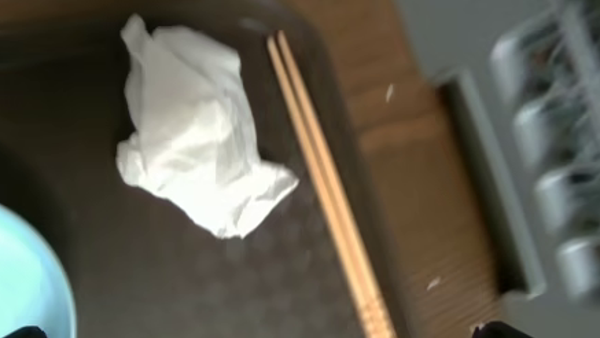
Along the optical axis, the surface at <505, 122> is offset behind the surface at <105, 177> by 1.7 inches.
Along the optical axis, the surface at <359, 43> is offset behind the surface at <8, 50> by 3.3 inches.
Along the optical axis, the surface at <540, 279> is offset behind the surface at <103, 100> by 1.8 inches.
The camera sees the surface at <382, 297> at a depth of 10.7 inches.
